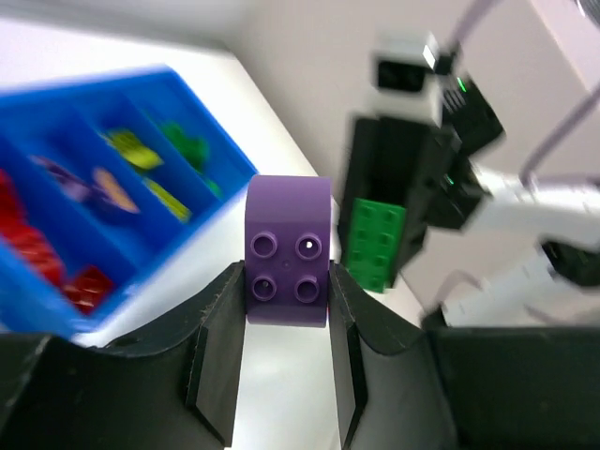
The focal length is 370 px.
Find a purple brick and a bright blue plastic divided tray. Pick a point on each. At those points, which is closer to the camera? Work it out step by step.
Purple brick: at (288, 208), depth: about 13.9 cm
Bright blue plastic divided tray: at (61, 124), depth: about 39.7 cm
Compare the depths: 13.9 < 39.7
Closer to the camera: purple brick
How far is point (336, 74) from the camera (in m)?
0.886
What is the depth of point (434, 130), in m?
0.288
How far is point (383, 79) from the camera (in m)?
0.292
